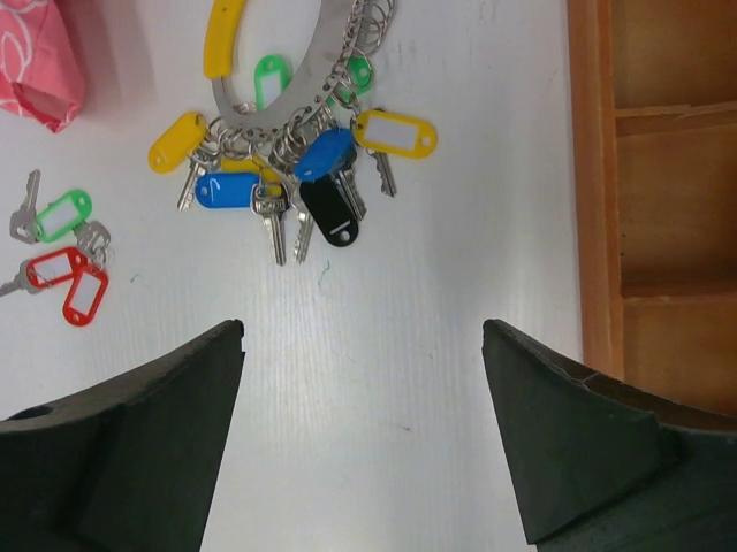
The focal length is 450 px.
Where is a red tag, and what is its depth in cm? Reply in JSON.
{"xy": [90, 282], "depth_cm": 31.1}
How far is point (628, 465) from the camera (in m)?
0.068
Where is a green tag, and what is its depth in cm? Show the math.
Location: (70, 209)
Edges: (53, 203), (71, 228)
Span in the image = √((71 - 53)² + (228 - 203)²) = 31 px
Actual span ≈ 2.2 cm
Depth = focal length · actual span / span in the image = 450 · 2.2 / 31 = 31.9 cm
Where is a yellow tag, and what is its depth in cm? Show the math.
Location: (387, 132)
Edges: (354, 126), (437, 142)
Span in the image = √((437 - 354)² + (142 - 126)²) = 85 px
Actual span ≈ 5.0 cm
Depth = focal length · actual span / span in the image = 450 · 5.0 / 85 = 26.5 cm
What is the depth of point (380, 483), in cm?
29.2
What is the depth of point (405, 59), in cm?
25.8
